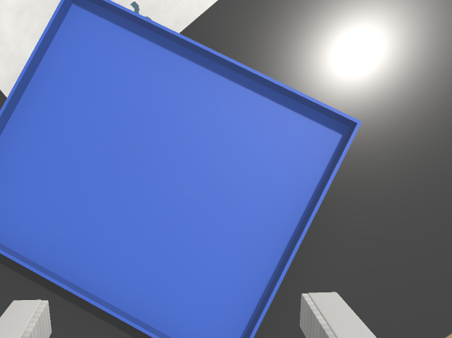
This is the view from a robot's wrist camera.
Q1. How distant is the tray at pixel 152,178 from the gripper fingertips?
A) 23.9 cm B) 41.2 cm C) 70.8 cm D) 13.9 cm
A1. A)

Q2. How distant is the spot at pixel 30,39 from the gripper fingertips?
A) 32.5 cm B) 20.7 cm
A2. A)

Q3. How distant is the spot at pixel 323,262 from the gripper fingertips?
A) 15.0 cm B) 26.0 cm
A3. B)

